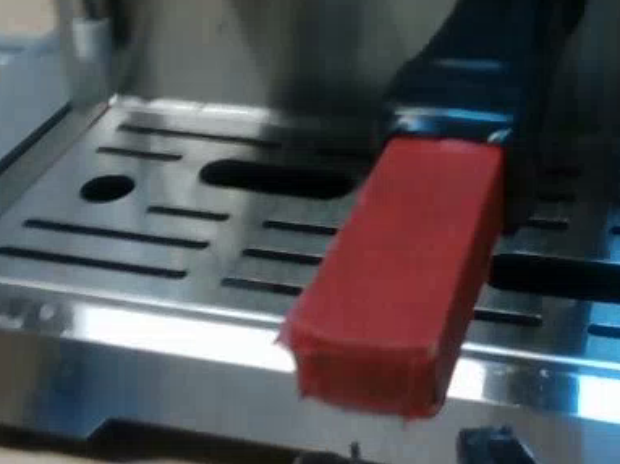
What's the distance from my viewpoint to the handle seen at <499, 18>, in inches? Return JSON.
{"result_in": 7.3}
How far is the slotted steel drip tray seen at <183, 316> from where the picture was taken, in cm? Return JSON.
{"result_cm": 29.3}
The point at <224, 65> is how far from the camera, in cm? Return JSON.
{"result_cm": 38.2}
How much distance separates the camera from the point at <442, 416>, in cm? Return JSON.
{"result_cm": 26.0}
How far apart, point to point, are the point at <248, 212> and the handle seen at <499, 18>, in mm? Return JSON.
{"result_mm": 161}
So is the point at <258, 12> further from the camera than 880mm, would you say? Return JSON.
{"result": false}
